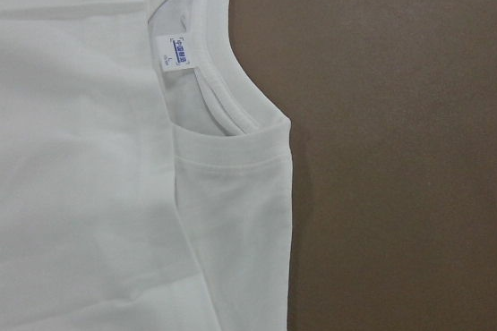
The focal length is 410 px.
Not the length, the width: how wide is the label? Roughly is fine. 1 inch
